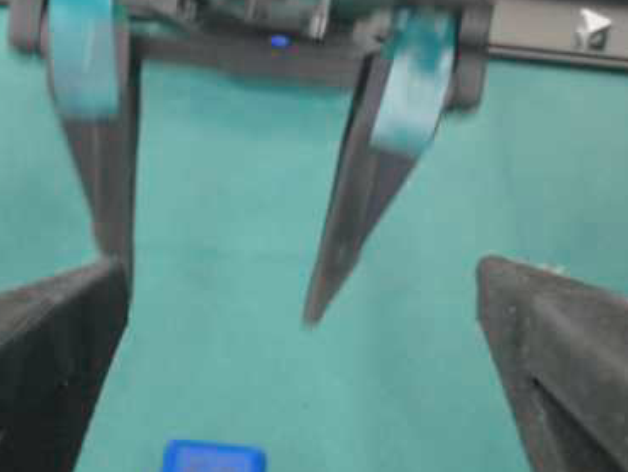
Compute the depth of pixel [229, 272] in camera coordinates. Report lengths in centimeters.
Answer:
52.4 centimeters
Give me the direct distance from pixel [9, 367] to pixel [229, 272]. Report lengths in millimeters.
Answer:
412 millimeters
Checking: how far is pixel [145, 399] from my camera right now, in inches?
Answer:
17.9 inches
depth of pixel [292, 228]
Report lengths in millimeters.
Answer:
557 millimeters
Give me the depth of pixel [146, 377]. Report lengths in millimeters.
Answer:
463 millimeters
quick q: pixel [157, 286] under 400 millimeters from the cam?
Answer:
No
